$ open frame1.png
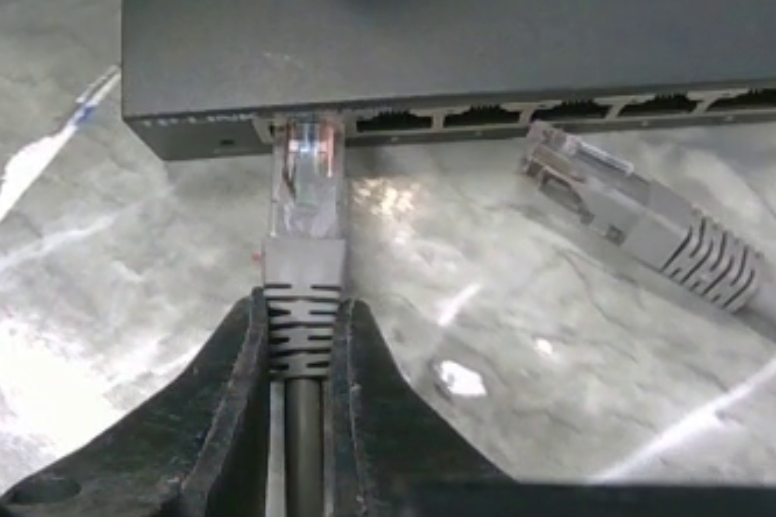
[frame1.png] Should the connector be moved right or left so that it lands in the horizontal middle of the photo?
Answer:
left
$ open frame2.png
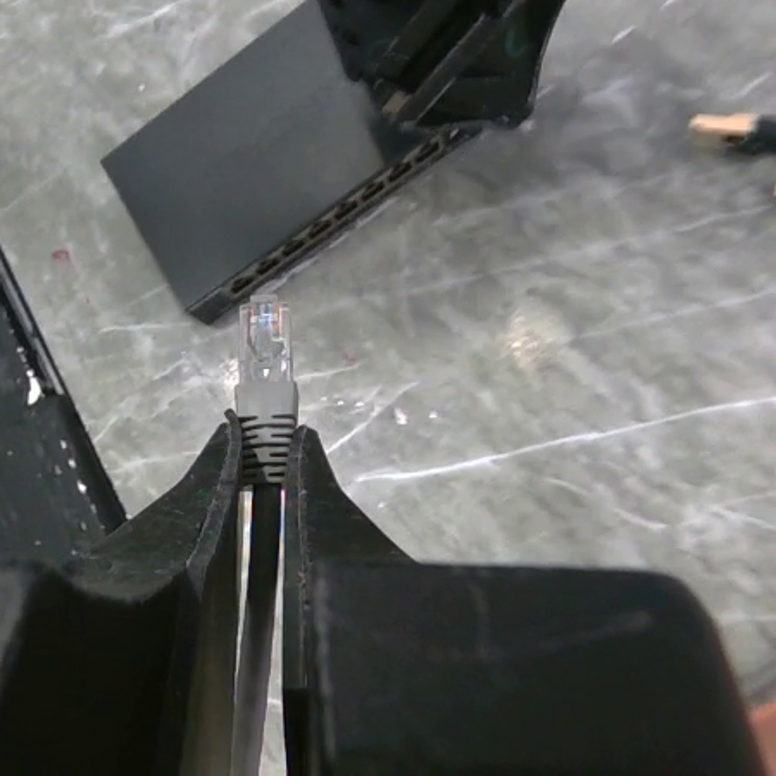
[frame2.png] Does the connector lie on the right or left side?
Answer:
left
